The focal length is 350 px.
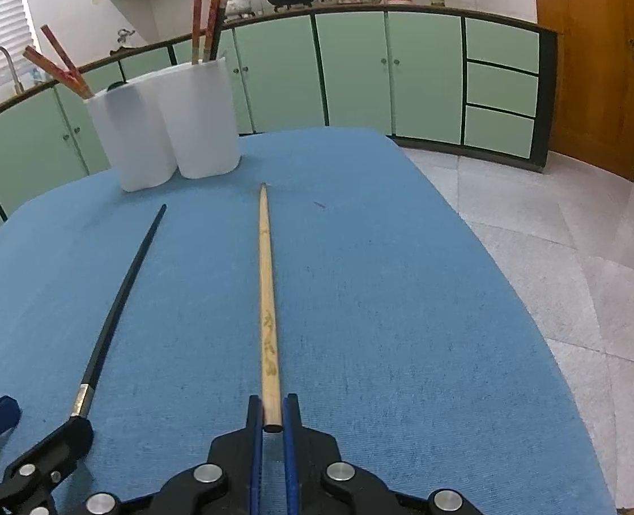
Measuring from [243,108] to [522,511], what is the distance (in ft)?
7.188

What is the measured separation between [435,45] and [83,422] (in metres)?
1.828

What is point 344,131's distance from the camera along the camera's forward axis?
436mm

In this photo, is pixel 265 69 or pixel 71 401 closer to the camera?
pixel 71 401

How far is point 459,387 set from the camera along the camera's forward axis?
0.138m

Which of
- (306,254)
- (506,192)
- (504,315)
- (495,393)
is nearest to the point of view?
(495,393)

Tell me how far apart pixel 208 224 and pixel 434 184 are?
4.399ft

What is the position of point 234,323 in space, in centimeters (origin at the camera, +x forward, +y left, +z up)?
(17.8, 4.3, -3.4)

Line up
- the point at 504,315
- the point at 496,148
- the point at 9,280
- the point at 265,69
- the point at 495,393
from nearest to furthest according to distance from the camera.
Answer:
the point at 495,393
the point at 504,315
the point at 9,280
the point at 496,148
the point at 265,69

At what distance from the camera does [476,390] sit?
0.136 metres

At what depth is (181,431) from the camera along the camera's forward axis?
0.127 m

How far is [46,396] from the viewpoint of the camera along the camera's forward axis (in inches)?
5.50

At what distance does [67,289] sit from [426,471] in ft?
0.882

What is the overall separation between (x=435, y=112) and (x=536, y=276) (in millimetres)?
1030

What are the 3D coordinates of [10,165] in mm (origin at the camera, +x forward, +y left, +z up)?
(1019, 1262, 473)

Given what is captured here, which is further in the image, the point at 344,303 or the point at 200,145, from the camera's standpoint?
the point at 200,145

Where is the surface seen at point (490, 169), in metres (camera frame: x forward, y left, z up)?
(1.567, -0.875, 0.470)

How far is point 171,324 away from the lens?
0.591 feet

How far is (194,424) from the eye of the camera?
5.12 inches

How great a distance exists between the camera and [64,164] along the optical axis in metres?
1.289

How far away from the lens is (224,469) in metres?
0.071

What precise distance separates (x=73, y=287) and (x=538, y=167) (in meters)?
1.976

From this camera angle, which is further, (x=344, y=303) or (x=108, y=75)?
(x=108, y=75)
